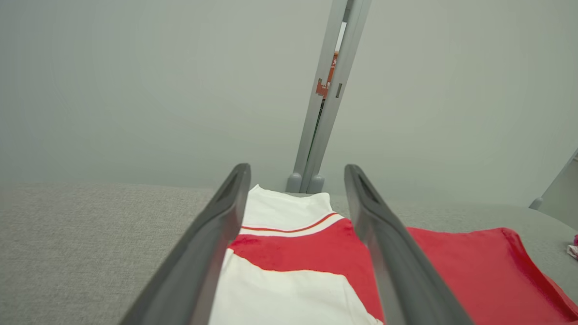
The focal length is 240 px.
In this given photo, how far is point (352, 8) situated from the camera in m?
0.488

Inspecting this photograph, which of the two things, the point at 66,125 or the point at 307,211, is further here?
the point at 66,125

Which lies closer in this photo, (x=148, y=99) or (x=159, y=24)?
(x=159, y=24)

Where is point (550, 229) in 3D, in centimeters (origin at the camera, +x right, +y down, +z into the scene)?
(49.8, 12.8, 42.1)

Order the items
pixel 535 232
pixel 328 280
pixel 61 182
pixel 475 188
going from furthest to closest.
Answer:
pixel 475 188
pixel 535 232
pixel 61 182
pixel 328 280

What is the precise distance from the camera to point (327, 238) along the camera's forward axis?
268 millimetres

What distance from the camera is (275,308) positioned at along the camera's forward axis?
0.191 meters

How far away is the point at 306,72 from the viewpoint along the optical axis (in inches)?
21.11

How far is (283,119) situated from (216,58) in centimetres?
20.2

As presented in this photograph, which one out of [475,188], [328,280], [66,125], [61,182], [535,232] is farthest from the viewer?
[475,188]

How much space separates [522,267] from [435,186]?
526 millimetres

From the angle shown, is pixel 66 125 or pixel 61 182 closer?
pixel 61 182

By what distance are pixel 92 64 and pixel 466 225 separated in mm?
755

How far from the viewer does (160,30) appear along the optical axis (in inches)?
17.86

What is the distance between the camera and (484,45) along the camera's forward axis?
1.851 feet

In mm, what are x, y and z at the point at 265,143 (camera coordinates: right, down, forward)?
(-60, -50, 606)

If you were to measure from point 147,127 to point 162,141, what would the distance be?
0.044m

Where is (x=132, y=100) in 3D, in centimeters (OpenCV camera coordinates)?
(-34.3, -13.6, 50.8)

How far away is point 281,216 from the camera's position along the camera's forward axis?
29.9 centimetres

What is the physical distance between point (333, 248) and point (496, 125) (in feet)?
2.488

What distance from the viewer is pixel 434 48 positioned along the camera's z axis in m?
0.551

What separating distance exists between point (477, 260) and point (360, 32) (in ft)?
1.560

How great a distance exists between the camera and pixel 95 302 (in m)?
0.170
